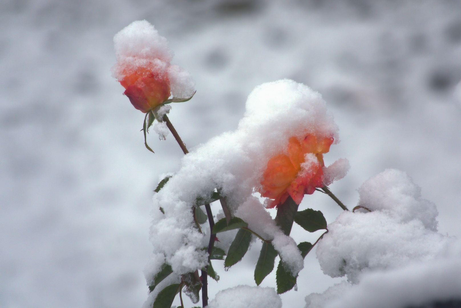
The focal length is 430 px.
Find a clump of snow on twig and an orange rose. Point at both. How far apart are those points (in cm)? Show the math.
Clump of snow on twig: at (381, 229), depth ≈ 33.7 cm
Orange rose: at (295, 170), depth ≈ 34.4 cm
Difference in the image plane ≈ 8.1 cm
Depth difference = 34.4 - 33.7 = 0.7 cm
Total distance = √(difference in the image plane² + depth difference²) = √(8.1² + 0.7²) = 8.1 cm
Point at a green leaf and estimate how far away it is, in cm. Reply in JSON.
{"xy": [286, 275], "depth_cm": 36.4}
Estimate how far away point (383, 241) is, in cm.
32.9
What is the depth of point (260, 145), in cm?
36.1
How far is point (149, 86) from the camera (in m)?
0.372
